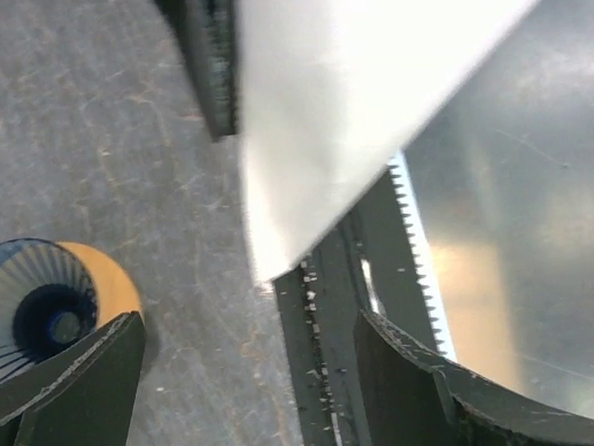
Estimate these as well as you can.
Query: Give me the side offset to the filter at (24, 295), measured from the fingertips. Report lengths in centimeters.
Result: 16.0 centimeters to the left or so.
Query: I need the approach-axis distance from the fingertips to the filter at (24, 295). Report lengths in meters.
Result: Roughly 0.123 meters ahead of the tips.
